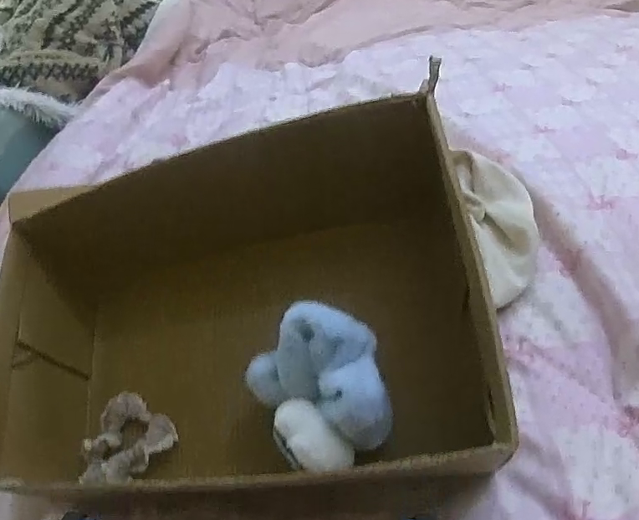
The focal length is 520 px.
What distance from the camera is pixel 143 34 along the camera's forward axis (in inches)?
39.52

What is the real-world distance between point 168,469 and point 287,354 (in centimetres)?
12.5

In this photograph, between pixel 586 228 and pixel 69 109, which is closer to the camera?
pixel 586 228

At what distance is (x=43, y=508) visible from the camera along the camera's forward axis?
293 mm

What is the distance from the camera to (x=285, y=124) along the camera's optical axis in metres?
0.276

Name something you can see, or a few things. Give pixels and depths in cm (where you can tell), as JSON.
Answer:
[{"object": "open cardboard box", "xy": [467, 279]}, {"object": "cream cloth", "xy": [505, 229], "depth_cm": 36.2}, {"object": "beige scrunchie", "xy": [129, 438], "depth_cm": 31.7}]

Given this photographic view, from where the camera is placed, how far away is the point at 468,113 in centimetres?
55.8

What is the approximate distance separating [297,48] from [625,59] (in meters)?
0.647

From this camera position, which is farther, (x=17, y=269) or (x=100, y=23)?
(x=100, y=23)

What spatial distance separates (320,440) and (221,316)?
149 millimetres

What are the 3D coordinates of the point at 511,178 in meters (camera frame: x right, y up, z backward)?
(0.149, 0.069, -0.381)

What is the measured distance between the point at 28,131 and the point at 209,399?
23.97 inches

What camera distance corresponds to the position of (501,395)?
7.37 inches

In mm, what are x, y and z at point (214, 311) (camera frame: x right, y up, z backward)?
(-73, -36, -354)

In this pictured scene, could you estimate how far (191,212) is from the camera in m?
0.334

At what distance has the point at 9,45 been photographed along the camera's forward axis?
837 mm

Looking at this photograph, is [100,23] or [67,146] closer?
[67,146]

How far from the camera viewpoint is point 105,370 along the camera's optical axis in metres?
0.357
